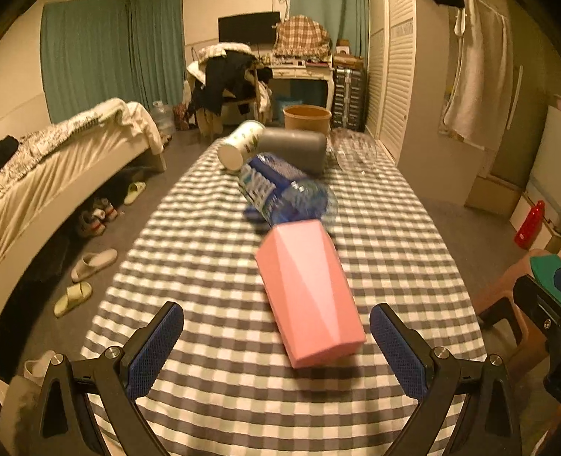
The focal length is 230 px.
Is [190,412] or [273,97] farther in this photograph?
[273,97]

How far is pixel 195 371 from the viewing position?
14.0 centimetres

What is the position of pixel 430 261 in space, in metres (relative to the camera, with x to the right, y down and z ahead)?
(0.174, 0.037, 0.221)

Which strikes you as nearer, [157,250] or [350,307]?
[350,307]

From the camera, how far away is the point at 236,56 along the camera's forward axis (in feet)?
4.216

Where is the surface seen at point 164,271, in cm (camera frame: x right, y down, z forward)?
(-12.2, 4.5, 21.5)

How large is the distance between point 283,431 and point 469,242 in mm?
1397

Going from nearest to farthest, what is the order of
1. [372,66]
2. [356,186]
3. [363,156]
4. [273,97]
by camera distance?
[356,186] < [363,156] < [372,66] < [273,97]

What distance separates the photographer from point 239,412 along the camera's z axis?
118mm

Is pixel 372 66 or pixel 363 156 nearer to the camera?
pixel 363 156

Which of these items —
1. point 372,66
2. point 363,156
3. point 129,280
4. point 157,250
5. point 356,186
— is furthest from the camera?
point 372,66

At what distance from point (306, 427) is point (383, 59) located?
216.5 centimetres

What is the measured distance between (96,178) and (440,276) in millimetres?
1449

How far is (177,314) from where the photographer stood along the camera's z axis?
9.7cm

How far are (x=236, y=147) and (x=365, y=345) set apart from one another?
0.322 m

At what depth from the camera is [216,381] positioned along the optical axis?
0.135 metres

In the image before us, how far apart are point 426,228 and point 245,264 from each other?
0.240 metres

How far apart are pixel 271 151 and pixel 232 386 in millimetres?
309

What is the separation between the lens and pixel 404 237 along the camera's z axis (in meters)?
0.252

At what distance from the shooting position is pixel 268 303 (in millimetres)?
191

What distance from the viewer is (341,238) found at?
0.253m

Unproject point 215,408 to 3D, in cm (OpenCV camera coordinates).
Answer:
(-4.5, 12.6, 11.9)

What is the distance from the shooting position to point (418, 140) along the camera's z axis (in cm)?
106.8
